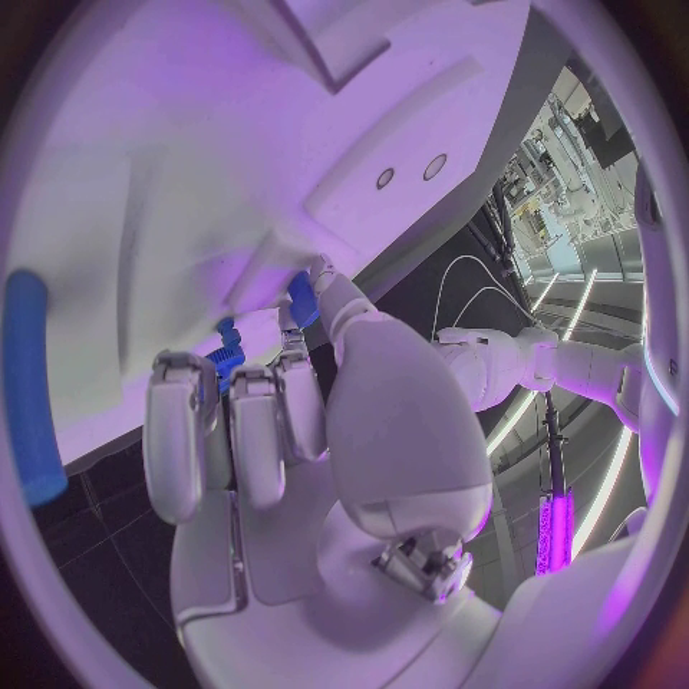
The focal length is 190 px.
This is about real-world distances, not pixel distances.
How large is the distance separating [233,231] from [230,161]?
0.028 metres

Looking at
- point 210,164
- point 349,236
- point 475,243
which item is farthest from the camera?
point 475,243

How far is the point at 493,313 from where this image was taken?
27.15 inches

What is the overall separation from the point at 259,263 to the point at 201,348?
79 millimetres

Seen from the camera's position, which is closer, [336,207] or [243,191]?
[243,191]

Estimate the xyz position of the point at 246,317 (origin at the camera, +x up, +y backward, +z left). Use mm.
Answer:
(17, -144, 73)

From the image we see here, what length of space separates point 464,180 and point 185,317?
0.945ft

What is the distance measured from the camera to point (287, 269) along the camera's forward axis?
0.118m

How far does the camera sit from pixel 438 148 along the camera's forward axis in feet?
0.292

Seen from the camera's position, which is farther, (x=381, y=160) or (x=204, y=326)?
(x=204, y=326)

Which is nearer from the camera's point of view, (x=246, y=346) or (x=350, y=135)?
(x=350, y=135)

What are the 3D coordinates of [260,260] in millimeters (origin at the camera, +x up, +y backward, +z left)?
(36, -96, 42)

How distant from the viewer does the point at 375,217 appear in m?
0.130

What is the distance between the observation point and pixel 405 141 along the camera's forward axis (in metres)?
0.073

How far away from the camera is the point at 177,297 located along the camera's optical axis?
0.073 metres

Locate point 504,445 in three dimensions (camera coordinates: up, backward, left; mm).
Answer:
(-1259, -2186, -2579)

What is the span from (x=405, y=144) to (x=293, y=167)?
5.9 cm

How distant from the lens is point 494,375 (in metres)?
0.221

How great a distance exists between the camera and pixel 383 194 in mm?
108

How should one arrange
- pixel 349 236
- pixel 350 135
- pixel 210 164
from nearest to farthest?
pixel 210 164, pixel 350 135, pixel 349 236

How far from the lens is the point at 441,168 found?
4.43 inches

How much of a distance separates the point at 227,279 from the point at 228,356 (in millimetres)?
78
